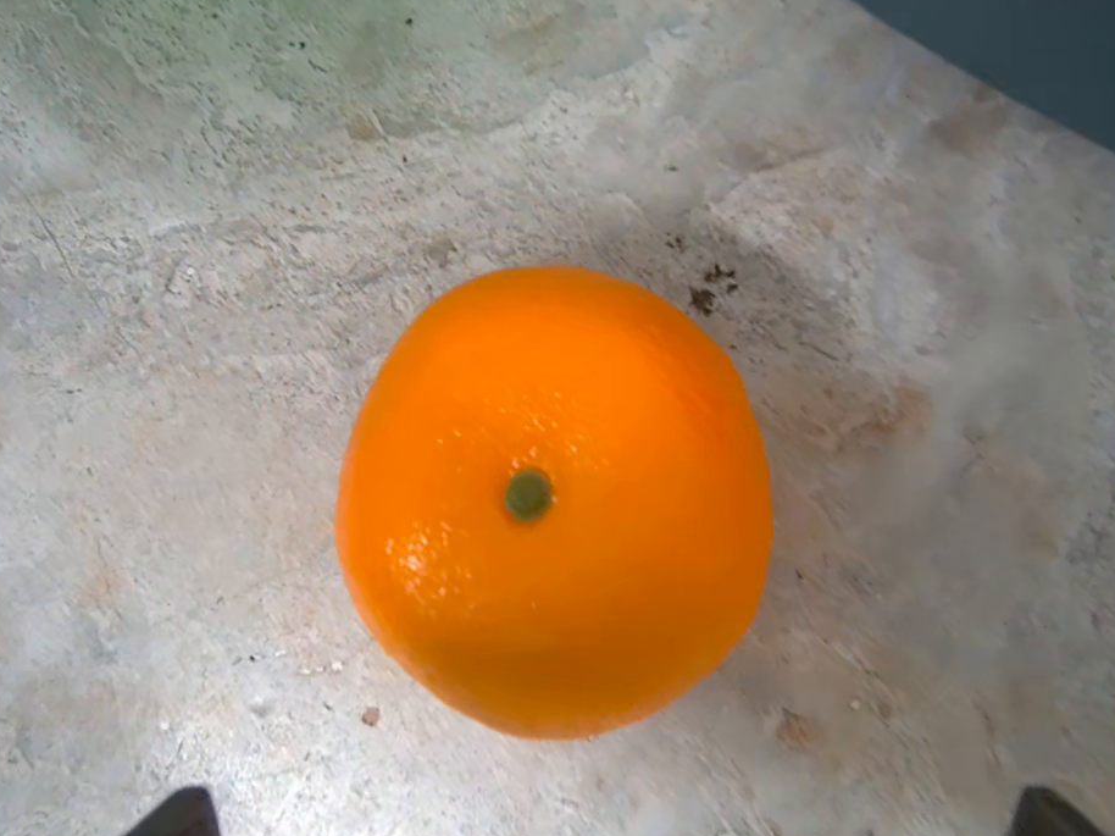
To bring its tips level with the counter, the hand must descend 0.08 m.
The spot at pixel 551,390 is 0.06 m above the counter.
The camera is 0.18 m above the counter.
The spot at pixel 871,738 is 0.00 m above the counter.
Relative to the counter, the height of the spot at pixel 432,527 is 0.06 m.
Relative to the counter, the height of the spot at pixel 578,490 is 0.06 m.
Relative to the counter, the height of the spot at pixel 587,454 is 0.06 m.
